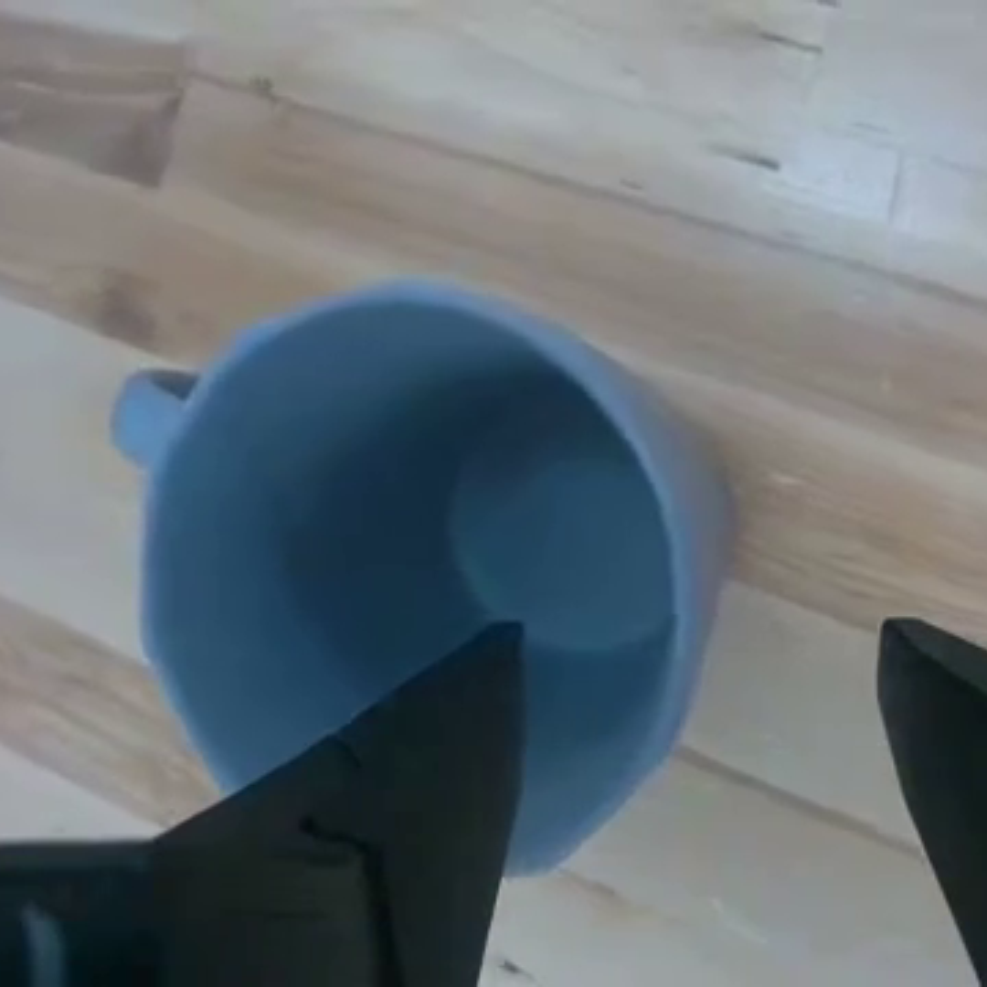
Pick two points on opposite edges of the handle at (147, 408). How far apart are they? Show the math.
Actual size: about 1.7 cm
Edge pixels: (126, 456), (164, 371)
Size in pixels = sqrt((164 - 126)^2 + (456 - 371)^2) = 93 px
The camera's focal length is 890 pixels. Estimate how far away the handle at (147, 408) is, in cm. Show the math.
Distance = focal length * actual size / size in pixels = 890 * 1.7 / 93 = 16.3 cm
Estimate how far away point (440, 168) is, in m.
0.224
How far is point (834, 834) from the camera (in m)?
0.213
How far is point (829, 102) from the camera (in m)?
0.199
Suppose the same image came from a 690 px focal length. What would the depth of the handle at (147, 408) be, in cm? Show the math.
Distance = focal length * actual size / size in pixels = 690 * 1.7 / 93 = 12.6 cm
